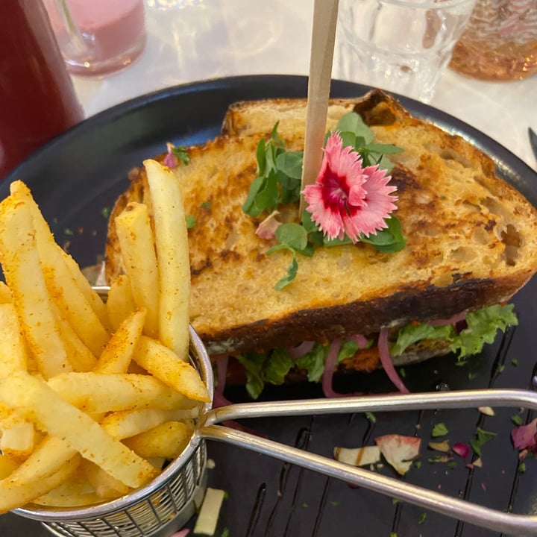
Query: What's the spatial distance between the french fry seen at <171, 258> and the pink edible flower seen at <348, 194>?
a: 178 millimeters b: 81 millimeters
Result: b
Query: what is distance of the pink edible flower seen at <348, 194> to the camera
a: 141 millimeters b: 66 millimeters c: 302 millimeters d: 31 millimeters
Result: c
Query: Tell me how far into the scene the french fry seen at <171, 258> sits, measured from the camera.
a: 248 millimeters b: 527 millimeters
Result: a
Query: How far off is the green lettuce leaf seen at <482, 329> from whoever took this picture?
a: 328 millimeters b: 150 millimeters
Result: a
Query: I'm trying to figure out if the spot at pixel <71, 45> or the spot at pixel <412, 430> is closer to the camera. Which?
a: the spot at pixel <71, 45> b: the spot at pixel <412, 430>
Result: b
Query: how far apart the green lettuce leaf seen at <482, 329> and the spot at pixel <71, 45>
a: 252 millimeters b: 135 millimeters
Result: a
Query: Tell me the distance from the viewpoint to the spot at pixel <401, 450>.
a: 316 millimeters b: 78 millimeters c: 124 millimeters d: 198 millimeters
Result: a
